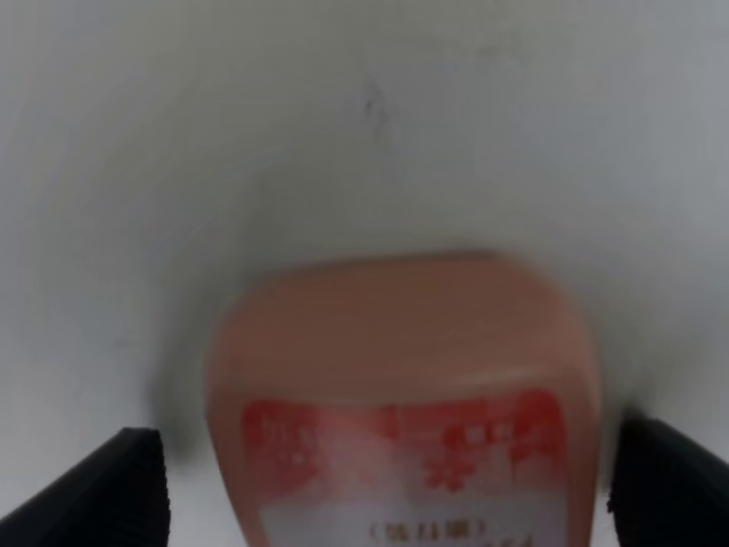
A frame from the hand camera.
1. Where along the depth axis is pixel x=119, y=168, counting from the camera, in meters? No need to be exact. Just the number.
0.11
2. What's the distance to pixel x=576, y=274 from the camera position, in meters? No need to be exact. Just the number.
0.11
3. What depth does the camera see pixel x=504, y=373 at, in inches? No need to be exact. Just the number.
4
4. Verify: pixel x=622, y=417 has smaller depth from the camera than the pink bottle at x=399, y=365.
No
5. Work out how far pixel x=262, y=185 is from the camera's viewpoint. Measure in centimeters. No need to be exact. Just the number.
11
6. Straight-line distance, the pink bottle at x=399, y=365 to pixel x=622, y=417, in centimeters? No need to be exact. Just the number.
5
